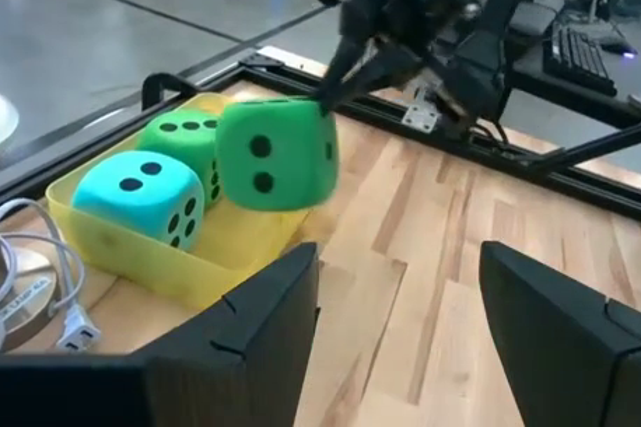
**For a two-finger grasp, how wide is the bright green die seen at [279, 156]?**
8.8 cm.

